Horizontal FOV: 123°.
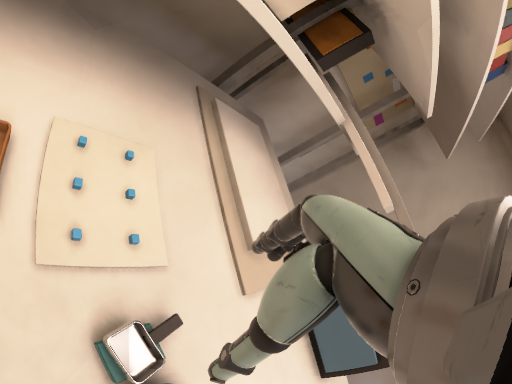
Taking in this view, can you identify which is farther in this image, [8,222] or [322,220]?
[8,222]

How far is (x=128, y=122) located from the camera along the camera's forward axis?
433 millimetres

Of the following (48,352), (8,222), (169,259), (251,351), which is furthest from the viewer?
(169,259)

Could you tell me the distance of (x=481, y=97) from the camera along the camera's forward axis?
104.2 centimetres

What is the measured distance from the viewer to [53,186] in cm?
25.2

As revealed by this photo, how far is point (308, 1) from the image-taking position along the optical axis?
0.428 metres

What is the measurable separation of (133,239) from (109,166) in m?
0.134

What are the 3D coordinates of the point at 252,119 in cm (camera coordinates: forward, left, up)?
(102.6, 1.6, 32.1)

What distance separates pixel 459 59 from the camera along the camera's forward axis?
686 mm

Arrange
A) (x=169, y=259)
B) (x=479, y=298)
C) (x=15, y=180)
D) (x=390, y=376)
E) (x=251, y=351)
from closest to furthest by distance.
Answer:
(x=479, y=298)
(x=251, y=351)
(x=15, y=180)
(x=169, y=259)
(x=390, y=376)

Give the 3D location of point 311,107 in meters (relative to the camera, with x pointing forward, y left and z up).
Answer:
(1.546, -0.382, 0.582)

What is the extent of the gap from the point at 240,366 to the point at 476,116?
2.181 metres

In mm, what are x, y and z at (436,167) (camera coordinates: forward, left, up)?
(1818, -1721, 234)

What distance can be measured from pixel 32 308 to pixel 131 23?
3.252 ft

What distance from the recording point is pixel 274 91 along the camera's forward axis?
132.2 cm

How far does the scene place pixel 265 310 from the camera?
93 millimetres

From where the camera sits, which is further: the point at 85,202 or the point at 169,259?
the point at 169,259

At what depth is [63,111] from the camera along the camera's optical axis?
0.306 meters

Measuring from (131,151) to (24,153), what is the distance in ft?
0.642

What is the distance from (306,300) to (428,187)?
93.98 inches

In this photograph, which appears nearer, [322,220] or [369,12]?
[322,220]

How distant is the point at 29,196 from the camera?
221mm

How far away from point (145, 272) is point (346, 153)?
2398 mm
